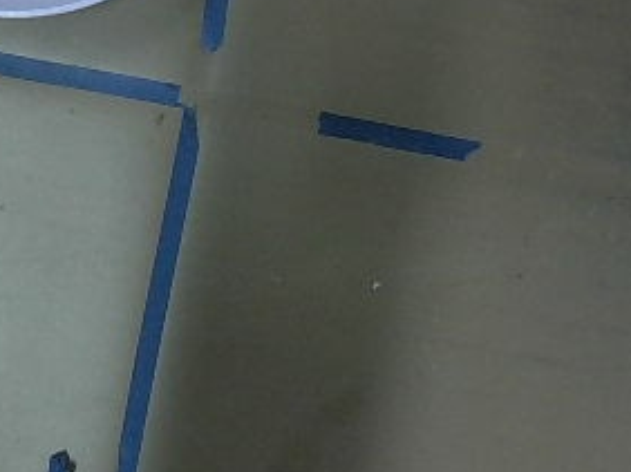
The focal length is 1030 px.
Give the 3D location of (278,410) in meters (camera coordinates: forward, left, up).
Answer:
(0.493, 0.018, -0.080)

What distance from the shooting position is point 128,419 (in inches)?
19.11

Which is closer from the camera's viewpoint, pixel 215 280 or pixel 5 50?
pixel 5 50

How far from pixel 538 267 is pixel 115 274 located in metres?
0.19

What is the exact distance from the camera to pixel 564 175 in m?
0.49

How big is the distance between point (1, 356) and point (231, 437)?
113 mm

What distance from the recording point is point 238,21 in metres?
0.46

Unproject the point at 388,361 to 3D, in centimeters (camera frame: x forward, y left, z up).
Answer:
(49.5, -3.3, -5.7)

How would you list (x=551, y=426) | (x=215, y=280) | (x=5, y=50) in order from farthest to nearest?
(x=551, y=426)
(x=215, y=280)
(x=5, y=50)

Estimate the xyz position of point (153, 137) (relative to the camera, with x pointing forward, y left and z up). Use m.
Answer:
(0.461, 0.073, 0.044)

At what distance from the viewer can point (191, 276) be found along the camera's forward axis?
0.48 meters

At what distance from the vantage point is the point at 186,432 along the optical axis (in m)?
0.49

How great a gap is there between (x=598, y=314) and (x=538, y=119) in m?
0.10

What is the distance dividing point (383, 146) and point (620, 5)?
0.406 ft

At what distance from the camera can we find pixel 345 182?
0.48 metres

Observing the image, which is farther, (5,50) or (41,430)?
(41,430)

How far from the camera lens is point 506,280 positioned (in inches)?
19.49

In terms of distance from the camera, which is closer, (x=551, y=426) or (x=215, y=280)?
(x=215, y=280)

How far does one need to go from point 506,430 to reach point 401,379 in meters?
0.06

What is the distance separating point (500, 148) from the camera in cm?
48.3

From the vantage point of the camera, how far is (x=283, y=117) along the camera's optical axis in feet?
1.53

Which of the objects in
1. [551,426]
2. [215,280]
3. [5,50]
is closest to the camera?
[5,50]
